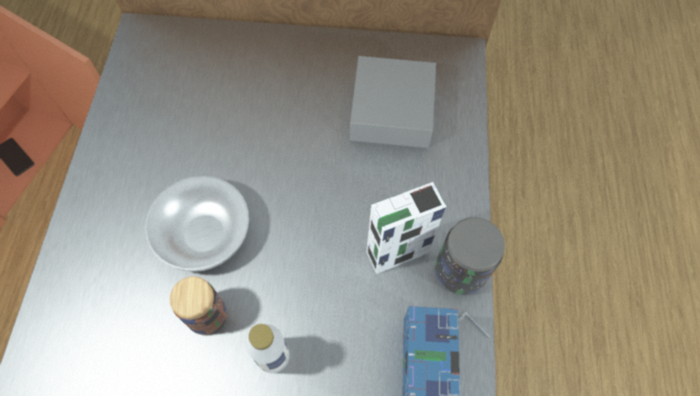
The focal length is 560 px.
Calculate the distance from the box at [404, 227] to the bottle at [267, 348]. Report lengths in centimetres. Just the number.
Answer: 23.0
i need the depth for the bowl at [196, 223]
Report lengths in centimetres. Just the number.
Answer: 88.9
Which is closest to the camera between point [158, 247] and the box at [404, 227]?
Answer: box at [404, 227]
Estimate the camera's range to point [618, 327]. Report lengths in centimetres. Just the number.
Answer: 166.2
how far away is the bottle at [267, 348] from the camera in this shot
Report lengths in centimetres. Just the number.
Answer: 69.6
